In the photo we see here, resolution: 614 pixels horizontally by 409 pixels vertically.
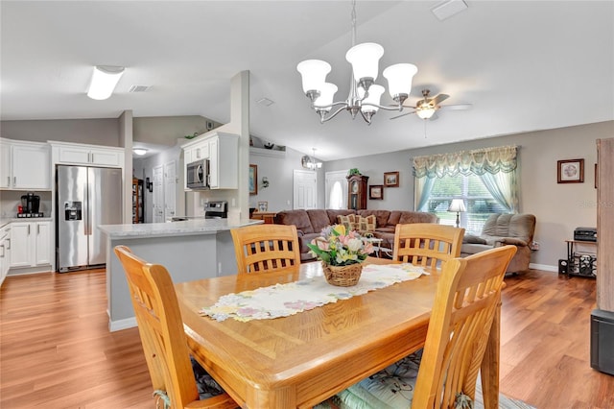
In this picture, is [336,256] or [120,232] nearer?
[336,256]

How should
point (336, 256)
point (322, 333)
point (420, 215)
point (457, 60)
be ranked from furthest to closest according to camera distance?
1. point (420, 215)
2. point (457, 60)
3. point (336, 256)
4. point (322, 333)

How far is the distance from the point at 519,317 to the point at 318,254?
2806 millimetres

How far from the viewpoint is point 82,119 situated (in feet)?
18.4

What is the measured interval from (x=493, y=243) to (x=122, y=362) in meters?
4.98

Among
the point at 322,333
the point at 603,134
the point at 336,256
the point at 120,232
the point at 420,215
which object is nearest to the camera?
the point at 322,333

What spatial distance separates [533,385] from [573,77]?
3.60 m

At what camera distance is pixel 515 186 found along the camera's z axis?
18.2 ft

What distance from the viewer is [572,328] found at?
283 cm

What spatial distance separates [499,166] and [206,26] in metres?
5.36

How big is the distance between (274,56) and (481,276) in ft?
12.0

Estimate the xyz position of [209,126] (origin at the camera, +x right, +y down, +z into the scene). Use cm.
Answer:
(-224, -180, 717)

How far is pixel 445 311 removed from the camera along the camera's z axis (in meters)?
0.82

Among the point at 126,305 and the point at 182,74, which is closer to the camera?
the point at 126,305

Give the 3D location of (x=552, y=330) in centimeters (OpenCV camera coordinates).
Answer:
(219, 113, 279)

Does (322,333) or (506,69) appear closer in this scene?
(322,333)

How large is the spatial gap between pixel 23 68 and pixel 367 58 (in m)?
3.34

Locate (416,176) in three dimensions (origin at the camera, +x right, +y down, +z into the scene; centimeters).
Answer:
(244, -63, 695)

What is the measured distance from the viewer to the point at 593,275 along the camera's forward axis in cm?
457

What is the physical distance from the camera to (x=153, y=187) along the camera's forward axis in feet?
28.1

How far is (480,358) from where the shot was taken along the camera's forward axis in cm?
115

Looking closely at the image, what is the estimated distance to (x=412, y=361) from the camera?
1.27m

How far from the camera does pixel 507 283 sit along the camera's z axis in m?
4.45
